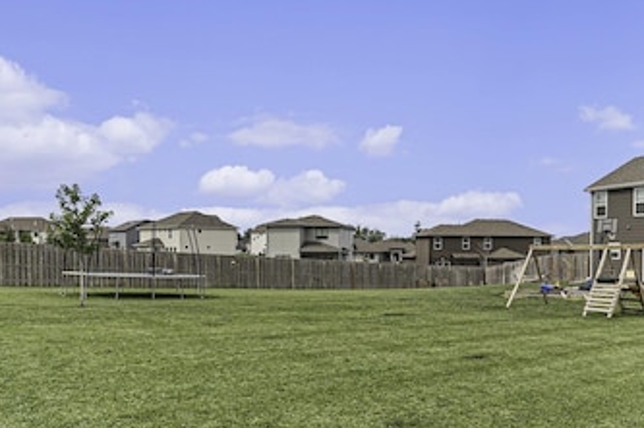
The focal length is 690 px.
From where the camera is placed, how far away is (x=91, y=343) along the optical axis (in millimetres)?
11532

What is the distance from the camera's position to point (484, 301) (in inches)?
916

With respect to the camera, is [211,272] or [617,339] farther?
[211,272]

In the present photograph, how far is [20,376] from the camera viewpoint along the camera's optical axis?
342 inches

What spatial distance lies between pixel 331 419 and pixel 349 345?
488cm

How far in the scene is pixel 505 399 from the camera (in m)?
7.80

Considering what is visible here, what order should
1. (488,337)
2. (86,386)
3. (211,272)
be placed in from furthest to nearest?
(211,272) → (488,337) → (86,386)

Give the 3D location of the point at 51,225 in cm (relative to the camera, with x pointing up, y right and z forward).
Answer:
(-50, -1036, 2789)

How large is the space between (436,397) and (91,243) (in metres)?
22.7

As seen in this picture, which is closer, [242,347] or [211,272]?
[242,347]

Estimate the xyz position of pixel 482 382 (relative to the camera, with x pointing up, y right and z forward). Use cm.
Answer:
(-219, 209, 878)

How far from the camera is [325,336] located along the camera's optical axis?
1292 centimetres

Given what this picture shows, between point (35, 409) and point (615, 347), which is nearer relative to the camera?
point (35, 409)

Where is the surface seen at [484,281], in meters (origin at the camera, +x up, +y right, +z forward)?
(-4.75, 11.36, 47.30)

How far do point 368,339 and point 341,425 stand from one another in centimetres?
590

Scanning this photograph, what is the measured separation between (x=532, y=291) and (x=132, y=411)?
22487 millimetres

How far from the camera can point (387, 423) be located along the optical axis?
668cm

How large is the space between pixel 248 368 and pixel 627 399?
486cm

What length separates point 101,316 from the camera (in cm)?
1624

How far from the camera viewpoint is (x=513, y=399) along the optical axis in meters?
7.81

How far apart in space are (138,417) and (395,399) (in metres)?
2.72

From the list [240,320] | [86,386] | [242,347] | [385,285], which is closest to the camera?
[86,386]

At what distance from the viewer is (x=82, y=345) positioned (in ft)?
37.0
